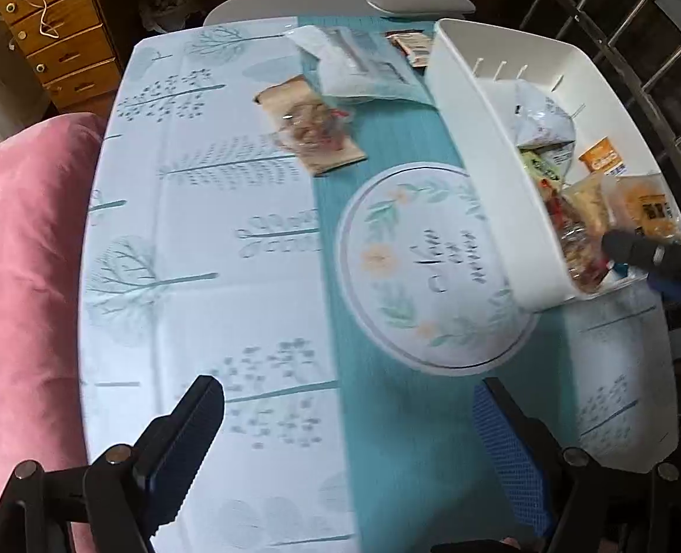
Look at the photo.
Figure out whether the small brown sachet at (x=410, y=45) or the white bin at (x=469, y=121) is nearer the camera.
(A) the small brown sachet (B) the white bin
B
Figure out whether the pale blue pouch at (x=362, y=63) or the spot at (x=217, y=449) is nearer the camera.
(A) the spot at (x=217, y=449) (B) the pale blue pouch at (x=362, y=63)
A
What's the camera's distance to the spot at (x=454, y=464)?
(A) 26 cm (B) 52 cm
A
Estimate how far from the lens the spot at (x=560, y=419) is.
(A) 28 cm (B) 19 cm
A
